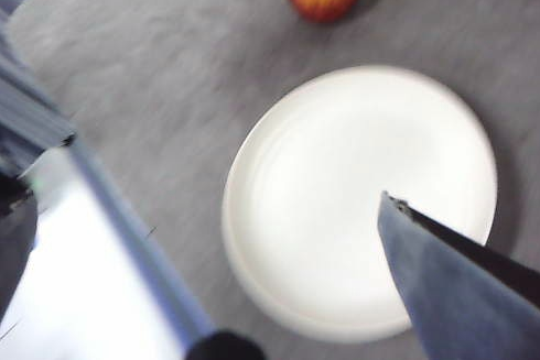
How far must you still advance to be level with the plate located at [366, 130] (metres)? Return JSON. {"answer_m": 0.258}
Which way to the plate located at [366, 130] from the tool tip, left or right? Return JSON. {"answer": "right"}
